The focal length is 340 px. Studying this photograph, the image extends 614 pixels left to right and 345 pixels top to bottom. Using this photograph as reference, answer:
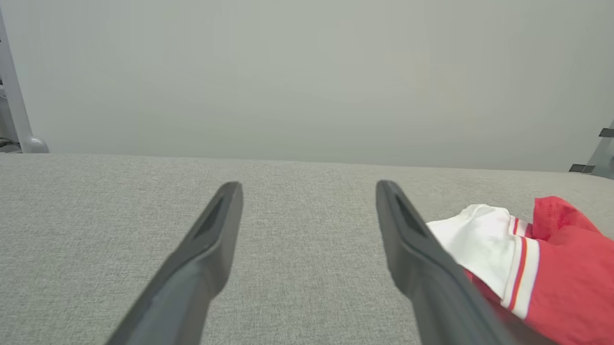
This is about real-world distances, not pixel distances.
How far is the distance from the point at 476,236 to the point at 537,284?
58 millimetres

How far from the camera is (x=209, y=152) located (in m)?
0.68

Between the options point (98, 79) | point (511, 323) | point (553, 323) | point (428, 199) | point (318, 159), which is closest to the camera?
point (553, 323)

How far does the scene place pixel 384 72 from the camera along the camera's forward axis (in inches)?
24.44

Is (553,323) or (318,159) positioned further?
(318,159)

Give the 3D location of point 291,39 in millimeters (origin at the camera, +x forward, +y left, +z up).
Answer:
(574, 27, 227)

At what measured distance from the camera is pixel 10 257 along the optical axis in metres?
0.24

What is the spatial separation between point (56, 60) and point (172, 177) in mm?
391

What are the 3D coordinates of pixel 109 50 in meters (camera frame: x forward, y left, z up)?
(0.554, 0.334, 0.207)

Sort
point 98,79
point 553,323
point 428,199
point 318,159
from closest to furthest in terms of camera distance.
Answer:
1. point 553,323
2. point 428,199
3. point 98,79
4. point 318,159

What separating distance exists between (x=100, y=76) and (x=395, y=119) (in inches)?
21.63

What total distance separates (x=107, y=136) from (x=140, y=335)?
2.259 feet

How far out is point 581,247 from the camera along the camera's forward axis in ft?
0.87

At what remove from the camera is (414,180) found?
447 mm

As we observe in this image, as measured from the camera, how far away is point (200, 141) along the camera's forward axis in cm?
66.1

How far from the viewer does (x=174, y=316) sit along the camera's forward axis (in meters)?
0.07

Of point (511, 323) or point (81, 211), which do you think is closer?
point (511, 323)

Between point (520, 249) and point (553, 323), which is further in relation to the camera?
point (520, 249)

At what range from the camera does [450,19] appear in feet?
1.90

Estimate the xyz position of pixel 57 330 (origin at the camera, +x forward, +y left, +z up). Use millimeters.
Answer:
(203, 156, -99)

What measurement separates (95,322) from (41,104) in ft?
1.85

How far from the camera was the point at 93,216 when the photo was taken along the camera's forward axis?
0.966 ft

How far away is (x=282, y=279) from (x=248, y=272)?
28 mm
